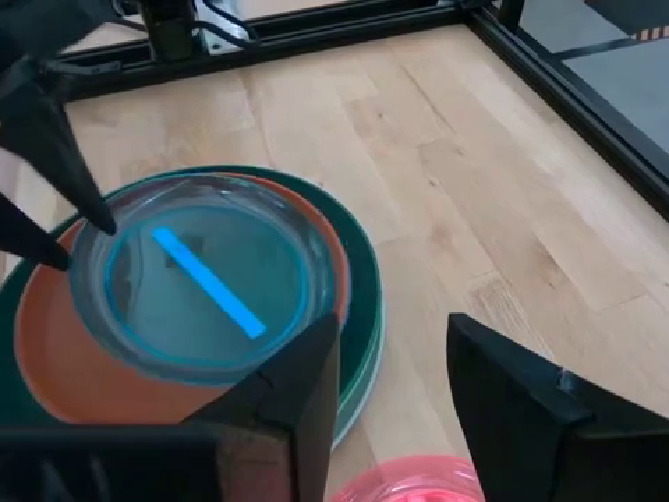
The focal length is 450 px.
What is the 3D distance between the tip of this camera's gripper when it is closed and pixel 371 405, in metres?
0.20

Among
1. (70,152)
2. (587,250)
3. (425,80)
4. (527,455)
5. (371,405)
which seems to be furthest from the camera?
(425,80)

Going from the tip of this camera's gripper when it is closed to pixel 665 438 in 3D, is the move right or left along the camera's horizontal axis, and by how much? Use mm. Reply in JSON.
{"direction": "right", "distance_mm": 18}

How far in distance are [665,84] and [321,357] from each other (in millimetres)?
2738

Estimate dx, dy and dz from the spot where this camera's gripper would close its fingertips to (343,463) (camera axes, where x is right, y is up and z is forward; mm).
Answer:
(-8, -109, 162)

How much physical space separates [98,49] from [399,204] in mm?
413

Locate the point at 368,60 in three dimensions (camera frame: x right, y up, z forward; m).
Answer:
(0.042, 0.231, 0.545)

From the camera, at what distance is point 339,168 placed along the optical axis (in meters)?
0.43

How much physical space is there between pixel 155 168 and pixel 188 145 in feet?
0.14

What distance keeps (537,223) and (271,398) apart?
0.37 meters

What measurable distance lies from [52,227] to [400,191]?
30.9 cm

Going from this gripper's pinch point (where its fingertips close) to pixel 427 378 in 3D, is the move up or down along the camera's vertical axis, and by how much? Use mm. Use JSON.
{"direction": "down", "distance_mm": 67}

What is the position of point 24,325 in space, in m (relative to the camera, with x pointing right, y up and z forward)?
(-0.174, -0.042, 0.255)

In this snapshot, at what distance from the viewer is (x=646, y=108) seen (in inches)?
79.80

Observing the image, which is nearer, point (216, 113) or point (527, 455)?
point (527, 455)

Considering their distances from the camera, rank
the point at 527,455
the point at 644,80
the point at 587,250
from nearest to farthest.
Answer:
the point at 527,455, the point at 587,250, the point at 644,80

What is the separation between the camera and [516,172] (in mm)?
420

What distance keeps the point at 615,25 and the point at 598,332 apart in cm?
288.4

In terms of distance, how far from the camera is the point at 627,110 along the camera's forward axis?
6.617 feet

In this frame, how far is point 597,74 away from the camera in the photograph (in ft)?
7.19

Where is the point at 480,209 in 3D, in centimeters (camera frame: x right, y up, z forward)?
(12.9, 3.6, 39.4)

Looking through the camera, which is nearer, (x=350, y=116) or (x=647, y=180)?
(x=647, y=180)

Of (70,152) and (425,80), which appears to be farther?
(425,80)

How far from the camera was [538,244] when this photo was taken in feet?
1.21

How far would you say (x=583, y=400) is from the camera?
0.206ft

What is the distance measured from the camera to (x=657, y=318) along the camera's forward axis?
0.32 meters

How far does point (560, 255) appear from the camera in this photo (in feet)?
1.18
